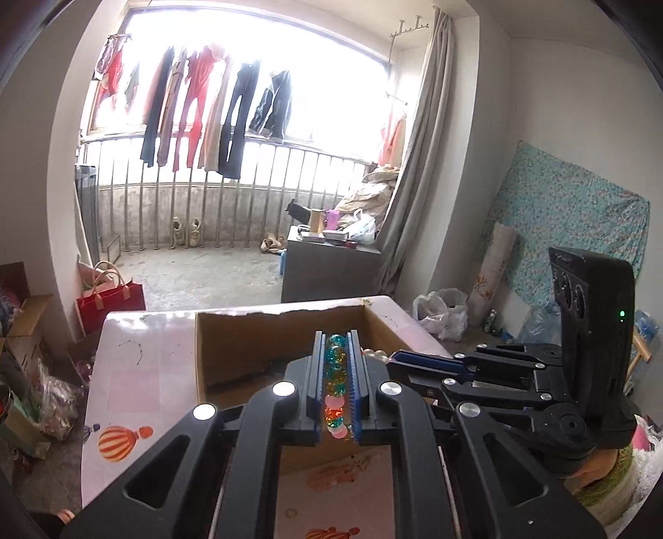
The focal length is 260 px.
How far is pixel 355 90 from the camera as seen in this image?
200.0cm

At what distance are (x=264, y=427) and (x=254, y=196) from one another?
8.311ft

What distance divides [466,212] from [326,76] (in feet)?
5.69

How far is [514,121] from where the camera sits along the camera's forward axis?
133.4 cm

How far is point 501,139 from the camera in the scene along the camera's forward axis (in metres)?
1.41

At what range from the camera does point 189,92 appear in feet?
4.16

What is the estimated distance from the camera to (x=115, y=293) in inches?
33.70

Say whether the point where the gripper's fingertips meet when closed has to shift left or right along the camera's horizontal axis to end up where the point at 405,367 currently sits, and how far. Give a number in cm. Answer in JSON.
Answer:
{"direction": "right", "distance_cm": 5.0}

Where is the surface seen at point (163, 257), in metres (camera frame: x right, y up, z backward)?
(-1.473, 0.191, -1.890)

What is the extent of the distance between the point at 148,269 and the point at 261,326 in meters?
1.85

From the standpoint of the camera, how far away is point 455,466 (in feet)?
0.19

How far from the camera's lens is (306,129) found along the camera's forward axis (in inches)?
82.07

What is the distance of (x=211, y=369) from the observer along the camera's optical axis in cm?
38.0

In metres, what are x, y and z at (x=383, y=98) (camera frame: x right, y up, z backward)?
(0.535, 1.872, -2.123)

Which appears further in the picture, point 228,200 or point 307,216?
point 228,200

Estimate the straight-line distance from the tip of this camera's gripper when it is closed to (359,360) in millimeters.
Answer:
31

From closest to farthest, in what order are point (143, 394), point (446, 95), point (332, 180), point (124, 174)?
point (143, 394) → point (446, 95) → point (124, 174) → point (332, 180)

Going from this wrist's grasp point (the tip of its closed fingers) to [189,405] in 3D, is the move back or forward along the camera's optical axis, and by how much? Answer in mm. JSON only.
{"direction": "forward", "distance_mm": 178}

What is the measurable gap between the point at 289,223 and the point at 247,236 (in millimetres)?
464

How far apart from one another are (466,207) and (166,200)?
8.172ft

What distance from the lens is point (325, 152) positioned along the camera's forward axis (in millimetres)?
2271

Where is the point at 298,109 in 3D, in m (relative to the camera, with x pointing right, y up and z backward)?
(-0.300, 1.532, -1.927)

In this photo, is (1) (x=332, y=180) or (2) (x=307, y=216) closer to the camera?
(2) (x=307, y=216)

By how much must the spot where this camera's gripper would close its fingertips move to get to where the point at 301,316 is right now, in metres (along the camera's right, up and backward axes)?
(-0.049, -0.027, -0.291)

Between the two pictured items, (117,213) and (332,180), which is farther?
(332,180)

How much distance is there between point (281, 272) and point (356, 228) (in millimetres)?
715

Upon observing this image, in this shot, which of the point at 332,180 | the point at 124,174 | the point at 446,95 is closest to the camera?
the point at 446,95
